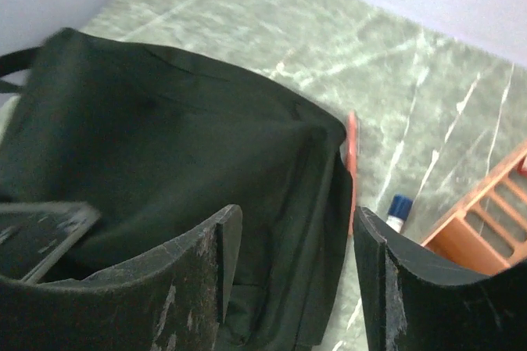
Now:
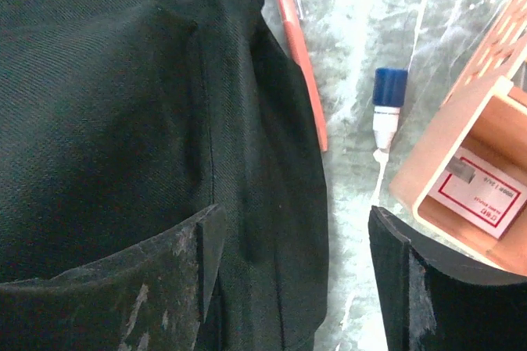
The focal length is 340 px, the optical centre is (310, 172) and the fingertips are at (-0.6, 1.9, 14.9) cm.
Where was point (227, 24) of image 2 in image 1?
[327, 143]
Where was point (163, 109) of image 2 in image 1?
[277, 180]
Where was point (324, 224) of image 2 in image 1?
[336, 283]
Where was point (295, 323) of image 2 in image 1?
[306, 334]
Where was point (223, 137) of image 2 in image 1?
[301, 210]
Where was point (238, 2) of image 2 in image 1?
[335, 134]
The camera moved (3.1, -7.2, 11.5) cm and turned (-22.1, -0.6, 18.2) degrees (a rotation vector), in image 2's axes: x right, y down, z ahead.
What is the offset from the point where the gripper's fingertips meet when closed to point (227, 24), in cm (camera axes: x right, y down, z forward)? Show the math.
In image 1: (327, 143)
Lens distortion: small
With the camera's turn undone = (327, 143) rotated by (22.1, 0.6, -18.2) degrees = (299, -4)
Disparity in x = 299 - 227 = 72 px
Pixels from centre = 299 - 310 = -11 px
Depth = (focal length * move right - pixels from centre * move ahead) / disparity = (340 * 3.1 - (-11) * 11.5) / 72 = (1054 - (-126.5)) / 72 = 1180.5 / 72 = 16.4 cm
Right of the camera = (x - centre x) * depth / focal length = (227 - 310) * 16.4 / 340 = -4.0 cm
Down from the camera = (y - centre y) * depth / focal length = (24 - 172) * 16.4 / 340 = -7.1 cm
Offset = (right, down, depth) - fingertips = (-4.0, -7.1, 16.4) - (-0.6, 1.9, 14.9) = (-3.4, -9.0, 1.5) cm
Would closing now pinch that exact spot? no
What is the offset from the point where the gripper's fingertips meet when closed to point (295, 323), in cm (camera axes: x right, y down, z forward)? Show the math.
In image 1: (306, 334)
Lens distortion: small
With the camera's turn undone = (306, 334) rotated by (22.1, 0.6, -18.2) degrees = (336, 187)
Disparity in y = 187 - 323 = -136 px
Pixels from centre = 187 - 172 = 15 px
Depth = (focal length * move down - pixels from centre * move ahead) / disparity = (340 * (-7.2) - 15 * 11.5) / (-136) = (-2448 - 172.5) / (-136) = -2620.5 / (-136) = 19.3 cm
Right of the camera = (x - centre x) * depth / focal length = (295 - 310) * 19.3 / 340 = -0.9 cm
Down from the camera = (y - centre y) * depth / focal length = (323 - 172) * 19.3 / 340 = 8.6 cm
Offset = (right, down, depth) - fingertips = (-0.9, 8.6, 19.3) - (-0.6, 1.9, 14.9) = (-0.3, 6.7, 4.4) cm
Would closing now pinch that exact spot? no
